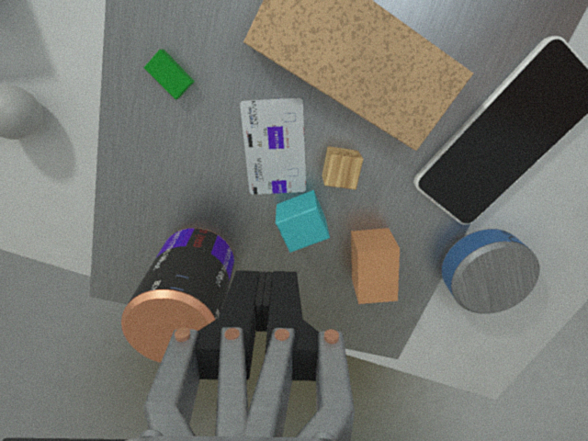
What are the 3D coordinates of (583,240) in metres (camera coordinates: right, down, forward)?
(0.300, 0.020, 0.385)

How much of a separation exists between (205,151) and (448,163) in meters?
0.22

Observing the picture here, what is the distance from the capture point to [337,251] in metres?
0.39

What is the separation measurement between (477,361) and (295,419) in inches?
54.01

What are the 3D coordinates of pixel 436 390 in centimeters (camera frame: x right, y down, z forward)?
(59.8, 71.3, 155.7)

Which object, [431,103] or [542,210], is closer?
[431,103]

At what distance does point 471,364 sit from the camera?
0.46 metres

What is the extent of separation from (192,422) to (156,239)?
154.0 cm

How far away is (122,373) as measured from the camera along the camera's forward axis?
148.6 centimetres

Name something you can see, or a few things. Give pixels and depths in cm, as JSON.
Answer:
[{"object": "box", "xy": [362, 62], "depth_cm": 27.8}, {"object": "block", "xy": [301, 221], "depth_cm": 32.2}, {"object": "ball", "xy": [18, 113], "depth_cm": 28.7}, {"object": "card", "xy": [274, 145], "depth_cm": 33.5}, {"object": "can", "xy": [178, 290], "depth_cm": 27.6}]

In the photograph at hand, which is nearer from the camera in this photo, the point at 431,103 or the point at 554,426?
the point at 431,103

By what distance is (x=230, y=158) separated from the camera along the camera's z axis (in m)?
0.34

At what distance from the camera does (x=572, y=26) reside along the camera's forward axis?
0.30 meters

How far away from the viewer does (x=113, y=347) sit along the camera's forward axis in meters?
1.43

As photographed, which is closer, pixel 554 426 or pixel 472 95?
pixel 472 95

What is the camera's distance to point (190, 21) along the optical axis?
292mm

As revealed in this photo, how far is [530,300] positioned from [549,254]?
0.06 m

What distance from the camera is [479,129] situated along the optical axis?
32.4cm
